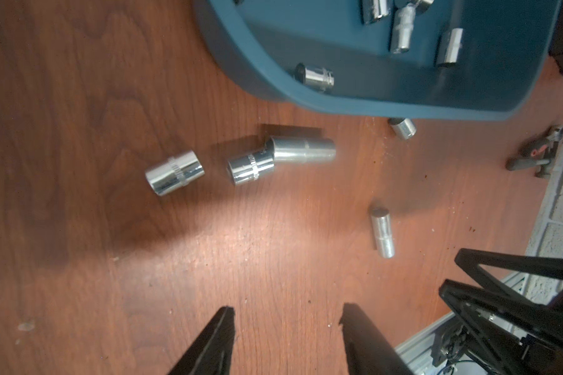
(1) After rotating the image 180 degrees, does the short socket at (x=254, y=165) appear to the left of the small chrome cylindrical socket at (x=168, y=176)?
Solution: yes
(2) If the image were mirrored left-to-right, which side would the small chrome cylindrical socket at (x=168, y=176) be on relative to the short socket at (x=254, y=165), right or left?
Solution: right
